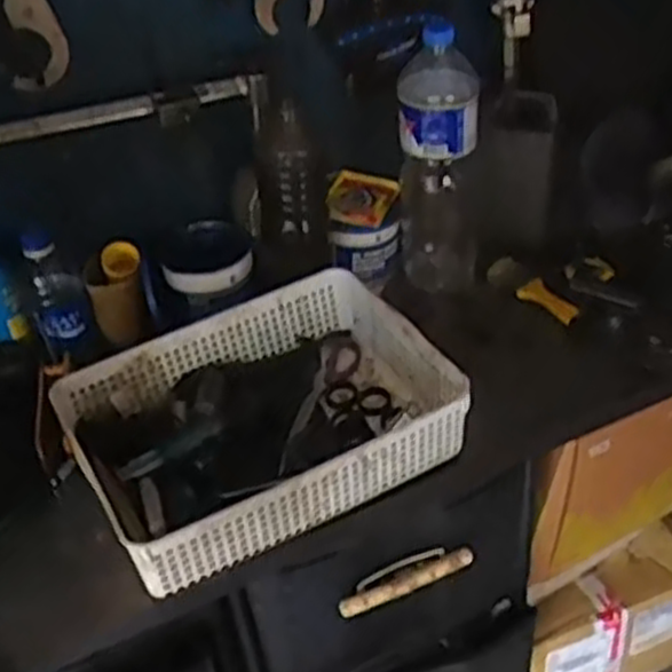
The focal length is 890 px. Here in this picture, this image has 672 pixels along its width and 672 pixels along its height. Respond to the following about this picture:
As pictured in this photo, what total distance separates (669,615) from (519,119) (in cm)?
68.8

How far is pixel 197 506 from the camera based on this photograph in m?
0.80

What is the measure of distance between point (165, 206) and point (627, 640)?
836 millimetres

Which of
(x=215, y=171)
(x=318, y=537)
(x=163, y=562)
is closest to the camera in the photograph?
(x=163, y=562)

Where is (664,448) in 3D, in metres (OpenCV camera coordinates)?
(0.410, 0.140, 1.105)

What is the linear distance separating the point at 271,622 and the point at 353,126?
563 mm

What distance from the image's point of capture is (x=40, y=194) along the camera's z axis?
917 millimetres

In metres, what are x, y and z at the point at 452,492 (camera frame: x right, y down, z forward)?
(0.110, 0.147, 0.840)

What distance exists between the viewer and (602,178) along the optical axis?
1.11m

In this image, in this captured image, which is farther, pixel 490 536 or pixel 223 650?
pixel 490 536

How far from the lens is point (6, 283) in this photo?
929 millimetres

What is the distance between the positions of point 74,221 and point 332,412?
1.105 ft

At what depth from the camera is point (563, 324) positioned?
993 millimetres

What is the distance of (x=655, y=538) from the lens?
123.7 centimetres

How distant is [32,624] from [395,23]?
696 mm

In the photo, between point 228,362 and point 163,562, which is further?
point 228,362

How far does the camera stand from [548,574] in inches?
43.50

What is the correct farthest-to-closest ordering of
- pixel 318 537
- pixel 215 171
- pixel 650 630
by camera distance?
pixel 650 630
pixel 215 171
pixel 318 537

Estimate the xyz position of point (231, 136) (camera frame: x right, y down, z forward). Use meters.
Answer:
(-0.115, -0.220, 0.986)

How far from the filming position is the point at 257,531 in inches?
29.23

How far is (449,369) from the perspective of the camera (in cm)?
82.4

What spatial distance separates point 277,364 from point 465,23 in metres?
0.44

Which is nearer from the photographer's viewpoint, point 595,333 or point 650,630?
point 595,333
